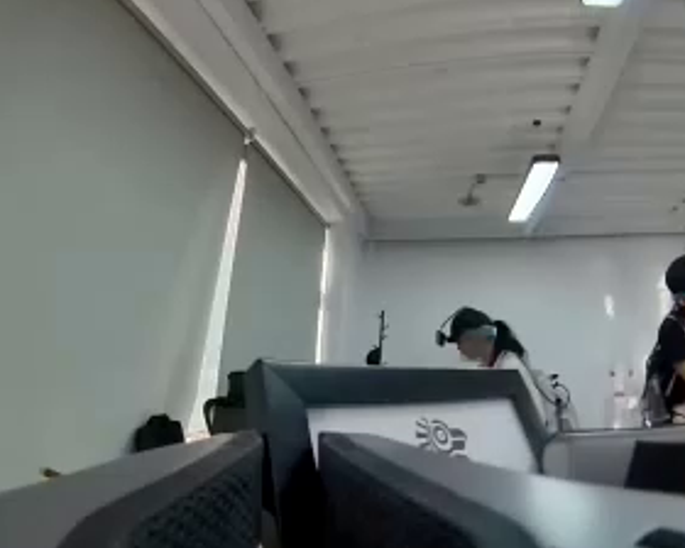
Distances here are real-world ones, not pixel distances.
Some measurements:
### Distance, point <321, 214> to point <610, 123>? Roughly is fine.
2.7 meters

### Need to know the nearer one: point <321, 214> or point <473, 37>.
Point <473, 37>

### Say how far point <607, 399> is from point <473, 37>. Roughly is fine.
4.1 meters

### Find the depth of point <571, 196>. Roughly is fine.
3.8 meters

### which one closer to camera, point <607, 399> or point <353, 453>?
Point <353, 453>

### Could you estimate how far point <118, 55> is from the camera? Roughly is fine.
1.2 meters

